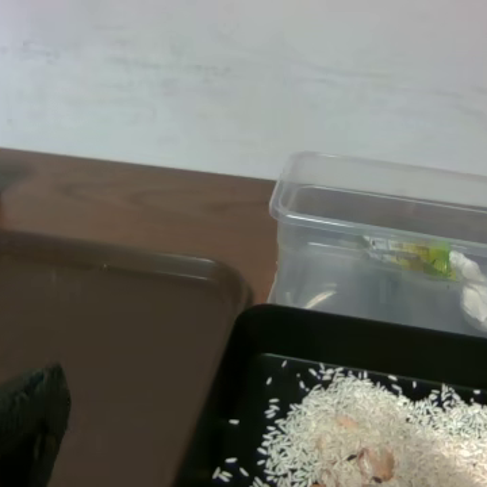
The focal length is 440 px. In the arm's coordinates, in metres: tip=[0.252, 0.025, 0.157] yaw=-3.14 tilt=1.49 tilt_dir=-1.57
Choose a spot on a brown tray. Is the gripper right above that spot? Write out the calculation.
Brown tray: pixel (4, 303)
Where the gripper would land: below the image
Error right in the image ≈ -0.220 m
Error up in the image ≈ 0.217 m
Image right, in the arm's axes = (cos(yaw), sin(yaw)) = (cos(-3.14), sin(-3.14)) = (-1.000, -0.002)
Image up, in the arm's axes = (-sin(yaw), cos(yaw)) = (0.002, -1.000)
Move = error right * image right + error up * image up = -0.220 * (-1.000, -0.002) + 0.217 * (0.002, -1.000) = (0.220, -0.217) m
New position = tip + move = (0.252, 0.025) + (0.220, -0.217) = (0.472, -0.192) m
Distance to move = sqrt(0.220^2 + (-0.217)^2) = 0.309 m
Lined up (within 0.02 m)? 0.309 >= 0.02, so no
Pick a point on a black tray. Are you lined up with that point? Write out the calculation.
Black tray: pixel (280, 333)
Where the gripper would land: below the image
Error right in the image ≈ 0.005 m
Error up in the image ≈ 0.184 m
Image right, in the arm's axes = (cos(yaw), sin(yaw)) = (cos(-3.14), sin(-3.14)) = (-1.000, -0.002)
Image up, in the arm's axes = (-sin(yaw), cos(yaw)) = (0.002, -1.000)
Move = error right * image right + error up * image up = 0.005 * (-1.000, -0.002) + 0.184 * (0.002, -1.000) = (-0.005, -0.184) m
New position = tip + move = (0.252, 0.025) + (-0.005, -0.184) = (0.247, -0.159) m
Distance to move = sqrt((-0.005)^2 + (-0.184)^2) = 0.184 m
Lined up (within 0.02 m)? 0.184 >= 0.02, so no
